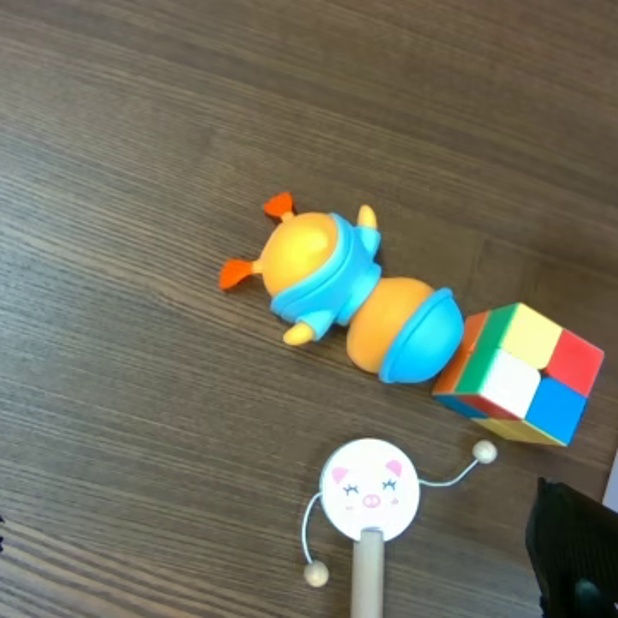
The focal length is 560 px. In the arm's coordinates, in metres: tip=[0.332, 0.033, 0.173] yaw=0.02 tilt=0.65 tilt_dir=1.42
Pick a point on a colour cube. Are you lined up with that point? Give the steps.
Colour cube: at (514, 383)
Spot straight below the gripper: (213, 445)
Error right in the image ≈ 0.133 m
Error up in the image ≈ 0.030 m
Image right, in the arm's axes = (cos(yaw), sin(yaw)) = (cos(0.02), sin(0.02)) = (1.000, 0.020)
Image up, in the arm's axes = (-sin(yaw), cos(yaw)) = (-0.020, 1.000)
Move = error right × image right + error up × image up = 0.133 × (1.000, 0.020) + 0.030 × (-0.020, 1.000) = (0.132, 0.033) m
New position = tip + move = (0.332, 0.033) + (0.132, 0.033) = (0.464, 0.066) m
Length of the move = √(0.132² + 0.033²) = 0.136 m
Lined up (within 0.02 m)? 0.136 ≥ 0.02, so no
